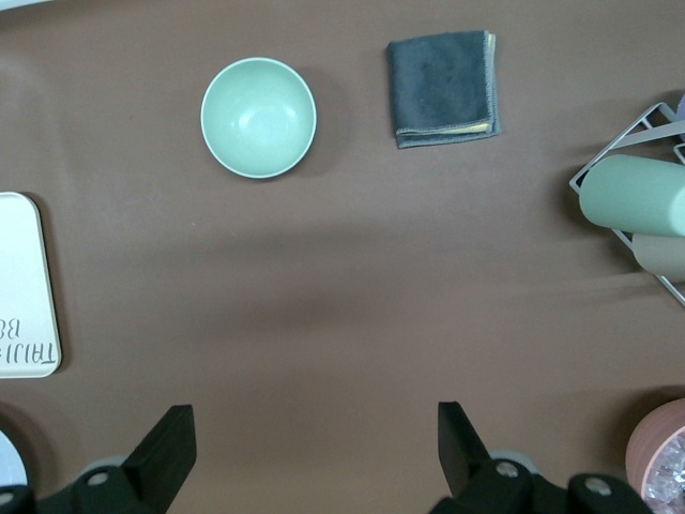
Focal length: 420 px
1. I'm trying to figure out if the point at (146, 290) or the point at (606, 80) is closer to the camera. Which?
the point at (606, 80)
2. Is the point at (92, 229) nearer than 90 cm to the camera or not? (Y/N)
Y
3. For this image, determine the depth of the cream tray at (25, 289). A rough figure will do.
58 cm
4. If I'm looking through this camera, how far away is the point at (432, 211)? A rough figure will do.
52 cm
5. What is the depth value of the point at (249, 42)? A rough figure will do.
52 cm
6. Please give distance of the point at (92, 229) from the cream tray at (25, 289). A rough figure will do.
14 cm
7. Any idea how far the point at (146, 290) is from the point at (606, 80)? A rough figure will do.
64 cm
